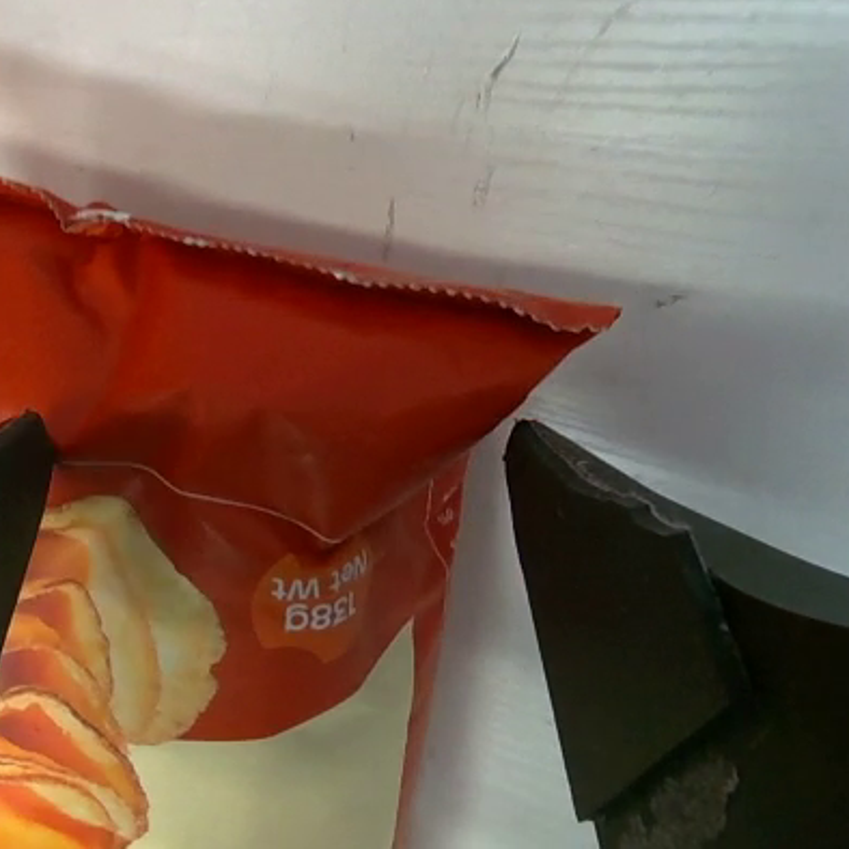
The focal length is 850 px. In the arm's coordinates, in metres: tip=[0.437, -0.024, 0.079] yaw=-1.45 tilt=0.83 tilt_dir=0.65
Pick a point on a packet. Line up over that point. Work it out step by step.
Packet: pixel (266, 416)
Going straight down, the gripper lands at: (277, 438)
Offset right in the image ≈ 0.000 m
Offset up in the image ≈ 0.005 m
Image right, in the arm's axes = (cos(yaw), sin(yaw)) = (cos(-1.45), sin(-1.45)) = (0.121, -0.993)
Image up, in the arm's axes = (-sin(yaw), cos(yaw)) = (0.993, 0.121)
Move = offset right · image right + offset up · image up = 0.000 · (0.121, -0.993) + 0.005 · (0.993, 0.121) = (0.005, 0.001) m
New position = tip + move = (0.437, -0.024) + (0.005, 0.001) = (0.442, -0.023) m
Distance to move = √(0.005² + 0.001²) = 0.005 m
Lined up already (within 0.02 m)? 0.005 < 0.02, so yes
